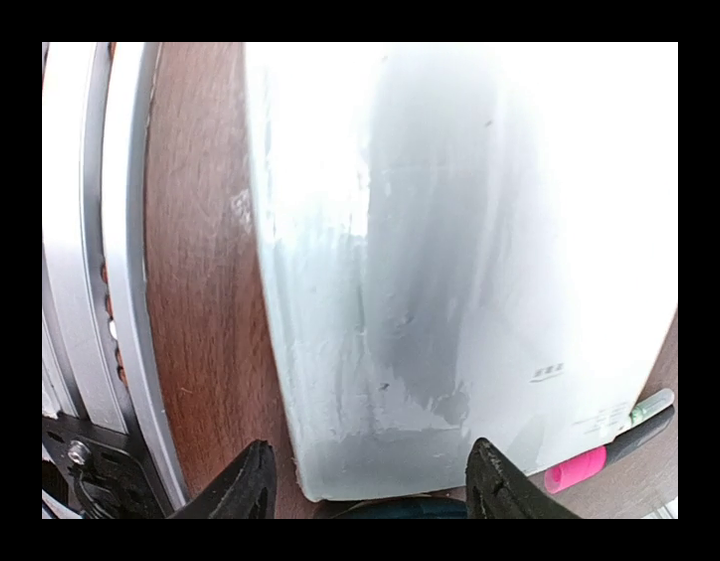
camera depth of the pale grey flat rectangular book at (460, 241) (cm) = 7.7
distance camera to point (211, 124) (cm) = 7.4
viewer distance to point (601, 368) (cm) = 9.9
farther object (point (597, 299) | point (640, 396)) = point (640, 396)
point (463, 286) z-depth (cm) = 8.2
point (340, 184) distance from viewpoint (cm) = 7.0
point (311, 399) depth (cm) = 8.9
